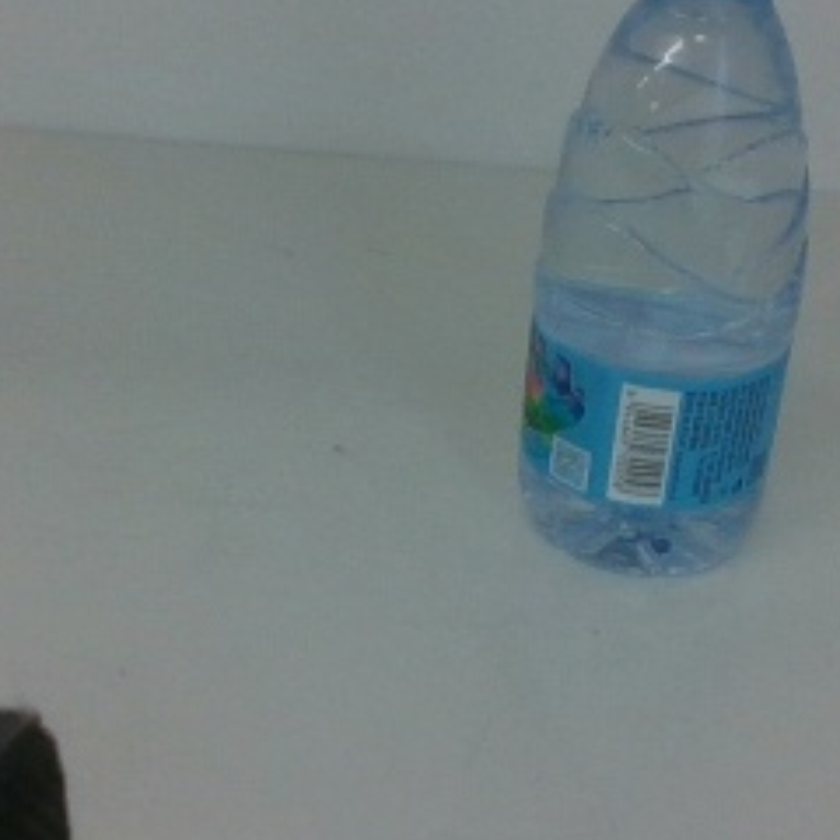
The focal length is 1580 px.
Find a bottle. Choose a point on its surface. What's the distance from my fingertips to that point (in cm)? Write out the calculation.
Where the fingertips would meet: pixel (540, 810), depth: about 11.9 cm
Bottle: pixel (673, 257), depth: about 37.2 cm
Forward = object depth - fingertip depth = 37.2 - 11.9 = 25.3 cm
Right of the fingertips: about 4.5 cm
Down from the fingertips: about -6.2 cm
Total distance = sqrt(forward^2 + right^2 + down^2) = sqrt(25.3^2 + 4.5^2 + (-6.2)^2) = 26.4 cm
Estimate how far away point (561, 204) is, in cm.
38.6
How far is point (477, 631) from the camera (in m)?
0.390
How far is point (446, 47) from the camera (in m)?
0.623
